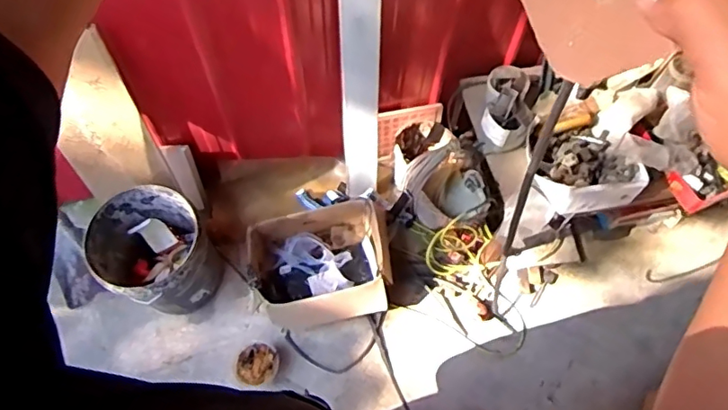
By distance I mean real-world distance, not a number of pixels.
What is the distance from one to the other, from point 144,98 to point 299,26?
50.6 cm

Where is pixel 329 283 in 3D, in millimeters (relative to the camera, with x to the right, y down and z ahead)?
(-111, 252, 1726)

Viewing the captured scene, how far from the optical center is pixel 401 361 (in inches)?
67.40

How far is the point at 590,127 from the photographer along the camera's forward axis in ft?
5.055

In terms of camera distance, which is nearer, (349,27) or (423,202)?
(349,27)

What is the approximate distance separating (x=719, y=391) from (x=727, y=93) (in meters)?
0.195

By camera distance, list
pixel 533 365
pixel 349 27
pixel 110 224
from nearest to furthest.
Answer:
pixel 349 27
pixel 110 224
pixel 533 365

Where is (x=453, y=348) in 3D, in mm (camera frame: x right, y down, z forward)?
(288, 462, 1738)

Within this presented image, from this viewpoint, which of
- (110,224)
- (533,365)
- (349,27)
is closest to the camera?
(349,27)

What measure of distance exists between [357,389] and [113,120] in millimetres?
1064

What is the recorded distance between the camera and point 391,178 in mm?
1926

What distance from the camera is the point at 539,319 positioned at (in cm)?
176.3

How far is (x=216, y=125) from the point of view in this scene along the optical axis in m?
1.715

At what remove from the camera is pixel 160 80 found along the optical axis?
4.968 ft

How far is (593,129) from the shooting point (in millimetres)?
1540

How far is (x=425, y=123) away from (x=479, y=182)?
0.288 metres

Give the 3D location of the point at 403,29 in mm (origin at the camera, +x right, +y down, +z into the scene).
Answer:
(106, -478, 1468)

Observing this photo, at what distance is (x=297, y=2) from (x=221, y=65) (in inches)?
12.25

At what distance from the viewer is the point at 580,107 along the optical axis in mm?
1508

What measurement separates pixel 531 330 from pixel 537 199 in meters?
0.508

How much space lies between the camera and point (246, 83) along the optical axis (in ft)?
5.203

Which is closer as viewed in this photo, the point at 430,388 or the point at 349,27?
the point at 349,27
